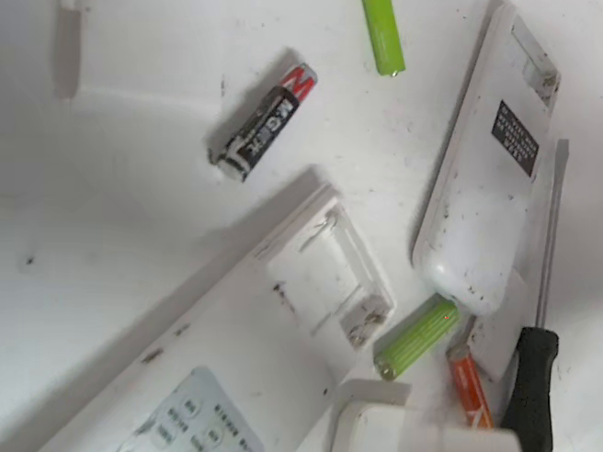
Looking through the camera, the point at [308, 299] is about 20.4 cm away.
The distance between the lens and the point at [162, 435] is 17.5 cm.
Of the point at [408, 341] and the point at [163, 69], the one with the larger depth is the point at [408, 341].
